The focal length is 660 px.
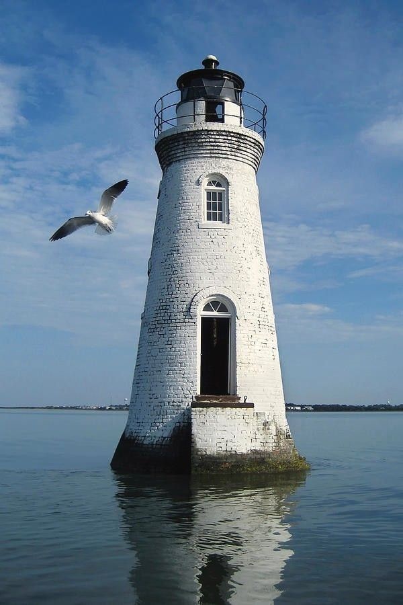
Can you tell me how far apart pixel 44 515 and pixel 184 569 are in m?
4.80

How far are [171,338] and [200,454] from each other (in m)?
3.09

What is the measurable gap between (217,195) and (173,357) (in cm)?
467

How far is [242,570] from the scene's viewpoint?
29.3 ft

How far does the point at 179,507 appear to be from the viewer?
42.7 ft

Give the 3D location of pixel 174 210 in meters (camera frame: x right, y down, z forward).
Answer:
(-0.72, -2.52, 17.91)

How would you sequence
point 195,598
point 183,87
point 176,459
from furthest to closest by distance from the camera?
1. point 183,87
2. point 176,459
3. point 195,598

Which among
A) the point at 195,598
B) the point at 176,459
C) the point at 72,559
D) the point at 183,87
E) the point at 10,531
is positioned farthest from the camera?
the point at 183,87

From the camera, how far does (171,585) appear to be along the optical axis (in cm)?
824

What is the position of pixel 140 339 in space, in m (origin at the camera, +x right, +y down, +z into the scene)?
(-1.68, 1.03, 18.17)

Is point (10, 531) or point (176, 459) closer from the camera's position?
point (10, 531)

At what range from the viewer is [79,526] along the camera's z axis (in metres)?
11.8

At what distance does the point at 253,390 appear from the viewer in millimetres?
16797

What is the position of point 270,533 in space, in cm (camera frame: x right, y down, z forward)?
(117, 393, 1119)

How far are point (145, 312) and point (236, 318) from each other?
2.70m

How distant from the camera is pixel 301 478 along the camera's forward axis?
1723 cm

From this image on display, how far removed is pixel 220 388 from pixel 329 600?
1189 cm

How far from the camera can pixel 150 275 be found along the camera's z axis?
60.2ft

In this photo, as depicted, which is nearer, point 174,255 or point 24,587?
point 24,587

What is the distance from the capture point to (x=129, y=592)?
8.00 metres

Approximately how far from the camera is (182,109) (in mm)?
18438

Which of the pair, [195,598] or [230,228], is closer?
[195,598]

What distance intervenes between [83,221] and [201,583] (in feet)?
28.8
